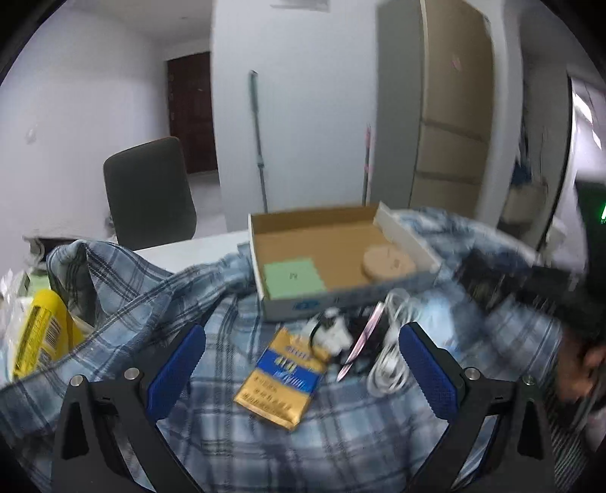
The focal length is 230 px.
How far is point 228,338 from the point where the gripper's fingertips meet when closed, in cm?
11.2

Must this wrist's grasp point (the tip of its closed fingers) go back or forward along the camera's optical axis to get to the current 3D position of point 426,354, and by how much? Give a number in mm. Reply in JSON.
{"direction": "back", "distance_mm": 51}

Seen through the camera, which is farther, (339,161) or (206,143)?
(206,143)

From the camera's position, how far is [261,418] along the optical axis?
14.5 cm

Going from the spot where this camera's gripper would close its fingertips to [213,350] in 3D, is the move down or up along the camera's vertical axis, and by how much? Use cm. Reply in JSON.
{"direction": "down", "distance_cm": 5.2}

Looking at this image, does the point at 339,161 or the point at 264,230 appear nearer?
the point at 264,230

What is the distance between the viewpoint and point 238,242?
1.303ft

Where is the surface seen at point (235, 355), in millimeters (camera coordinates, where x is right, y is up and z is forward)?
(-61, -91, 192)

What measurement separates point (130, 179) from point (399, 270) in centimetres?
92.3

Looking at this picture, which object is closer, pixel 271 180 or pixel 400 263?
pixel 400 263

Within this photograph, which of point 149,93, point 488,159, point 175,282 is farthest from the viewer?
point 149,93

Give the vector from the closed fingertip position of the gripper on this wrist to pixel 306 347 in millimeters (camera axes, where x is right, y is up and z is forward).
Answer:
(3, -50, 72)

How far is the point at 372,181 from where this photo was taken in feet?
4.68

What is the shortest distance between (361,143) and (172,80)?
3452mm

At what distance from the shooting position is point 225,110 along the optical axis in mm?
1032

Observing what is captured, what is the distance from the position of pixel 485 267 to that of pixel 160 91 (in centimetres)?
411.4

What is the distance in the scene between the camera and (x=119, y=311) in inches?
6.37

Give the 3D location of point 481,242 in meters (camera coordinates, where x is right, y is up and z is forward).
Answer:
(0.321, 0.023, 0.327)

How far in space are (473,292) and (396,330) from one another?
0.292 feet

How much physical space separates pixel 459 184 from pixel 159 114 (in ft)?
12.50

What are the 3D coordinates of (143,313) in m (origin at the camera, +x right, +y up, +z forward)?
(-0.153, -0.055, 0.182)

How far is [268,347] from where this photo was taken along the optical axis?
193 millimetres

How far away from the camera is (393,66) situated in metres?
0.85

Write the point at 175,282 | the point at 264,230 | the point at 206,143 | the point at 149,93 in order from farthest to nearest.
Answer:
the point at 206,143 > the point at 149,93 > the point at 264,230 > the point at 175,282

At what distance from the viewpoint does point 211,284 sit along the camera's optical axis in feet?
0.82

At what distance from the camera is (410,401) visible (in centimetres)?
16.2

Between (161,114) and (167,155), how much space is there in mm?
3109
